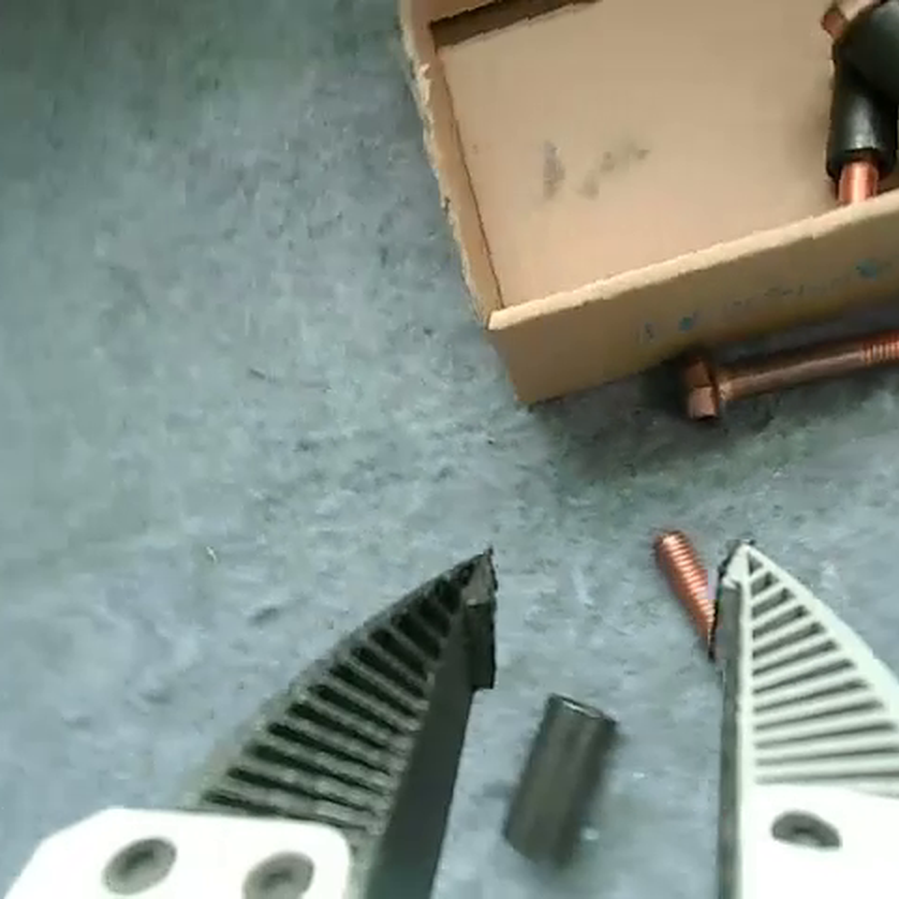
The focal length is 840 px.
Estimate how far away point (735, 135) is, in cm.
24.4
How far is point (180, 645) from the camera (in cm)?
23.2
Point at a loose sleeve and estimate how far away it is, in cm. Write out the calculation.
Position in the image: (559, 780)
Endpoints: (531, 858), (587, 706)
Size in pixels = √((587 − 531)² + (858 − 706)²) = 162 px
Actual size ≈ 3.4 cm
Distance = focal length × actual size ÷ size in pixels = 840 × 3.4 ÷ 162 = 17.6 cm
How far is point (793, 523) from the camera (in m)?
0.21
